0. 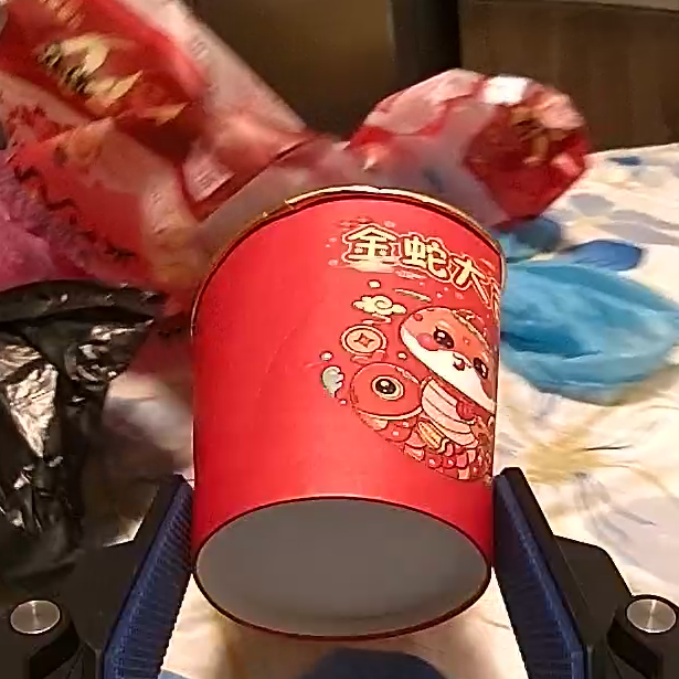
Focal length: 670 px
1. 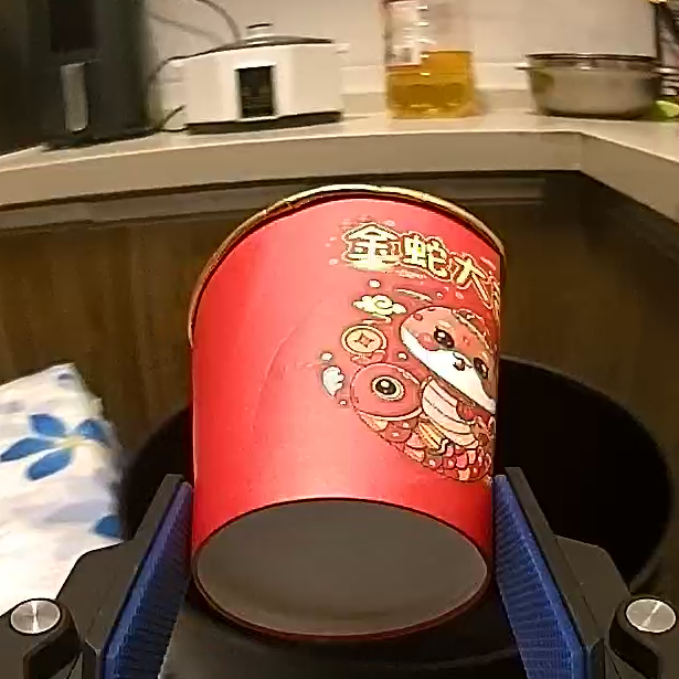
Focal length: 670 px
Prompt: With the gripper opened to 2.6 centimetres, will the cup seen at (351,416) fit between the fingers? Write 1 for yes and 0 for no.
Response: 0

